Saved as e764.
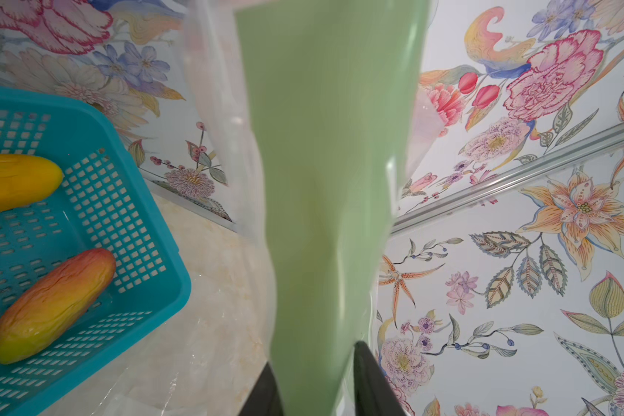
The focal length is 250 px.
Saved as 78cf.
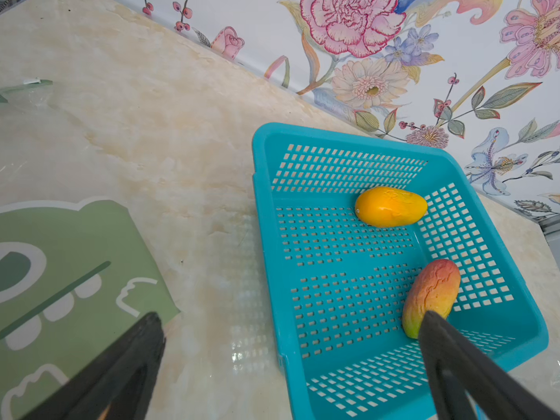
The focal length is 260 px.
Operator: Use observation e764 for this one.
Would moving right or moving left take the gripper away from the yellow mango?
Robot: Right
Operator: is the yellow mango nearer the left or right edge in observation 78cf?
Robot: Right
